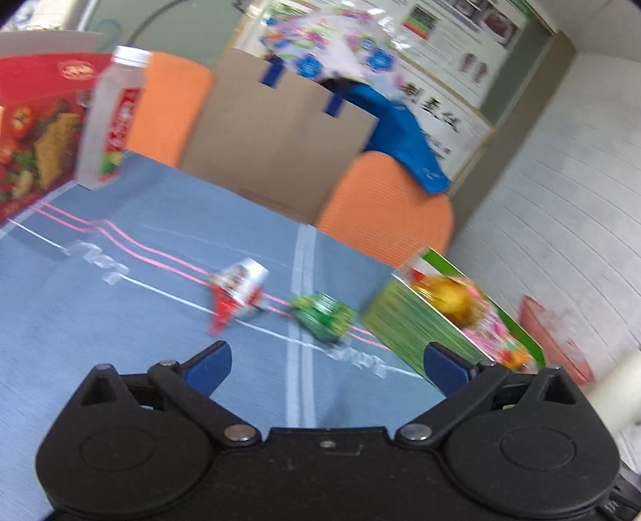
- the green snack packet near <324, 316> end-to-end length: 0.057 m
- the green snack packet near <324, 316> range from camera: 0.252 m
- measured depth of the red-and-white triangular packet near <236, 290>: 0.204 m
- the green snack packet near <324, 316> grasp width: 0.037 m
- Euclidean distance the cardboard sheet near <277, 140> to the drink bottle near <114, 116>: 0.489 m
